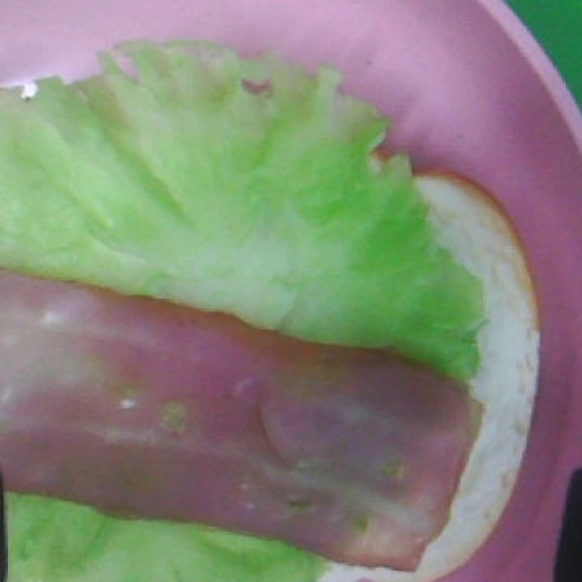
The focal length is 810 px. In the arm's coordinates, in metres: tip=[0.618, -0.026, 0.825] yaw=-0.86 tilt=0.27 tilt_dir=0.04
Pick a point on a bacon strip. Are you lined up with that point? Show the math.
Bacon strip: pixel (128, 406)
Spot straight below the gripper: (249, 448)
Error right in the image ≈ -0.023 m
Error up in the image ≈ 0.009 m
Image right, in the arm's axes = (cos(yaw), sin(yaw)) = (cos(-0.86), sin(-0.86)) = (0.652, -0.758)
Image up, in the arm's axes = (-sin(yaw), cos(yaw)) = (0.758, 0.652)
Move = error right · image right + error up · image up = -0.023 · (0.652, -0.758) + 0.009 · (0.758, 0.652) = (-0.008, 0.023) m
New position = tip + move = (0.618, -0.026) + (-0.008, 0.023) = (0.610, -0.003) m
Length of the move = √((-0.008)² + 0.023²) = 0.024 m
Lined up (within 0.02 m)? 0.024 ≥ 0.02, so no
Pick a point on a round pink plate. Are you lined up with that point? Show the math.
Round pink plate: pixel (423, 41)
Spot straight below the gripper: (249, 448)
Error right in the image ≈ 0.039 m
Error up in the image ≈ 0.080 m
Image right, in the arm's axes = (cos(yaw), sin(yaw)) = (cos(-0.86), sin(-0.86)) = (0.652, -0.758)
Image up, in the arm's axes = (-sin(yaw), cos(yaw)) = (0.758, 0.652)
Move = error right · image right + error up · image up = 0.039 · (0.652, -0.758) + 0.080 · (0.758, 0.652) = (0.086, 0.023) m
New position = tip + move = (0.618, -0.026) + (0.086, 0.023) = (0.704, -0.003) m
Length of the move = √(0.086² + 0.023²) = 0.089 m
Lined up (within 0.02 m)? 0.089 ≥ 0.02, so no
